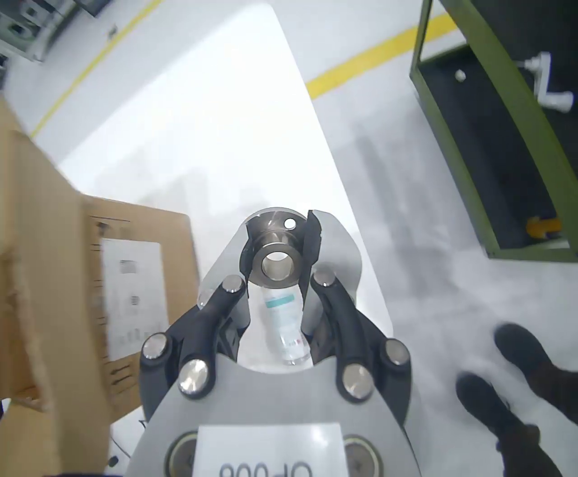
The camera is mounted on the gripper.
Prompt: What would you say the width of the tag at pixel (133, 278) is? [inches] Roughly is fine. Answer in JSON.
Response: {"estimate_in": 3}

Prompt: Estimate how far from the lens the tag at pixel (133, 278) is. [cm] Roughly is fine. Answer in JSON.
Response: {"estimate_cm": 25}

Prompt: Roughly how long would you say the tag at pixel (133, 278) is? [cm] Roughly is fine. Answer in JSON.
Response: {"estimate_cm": 13}

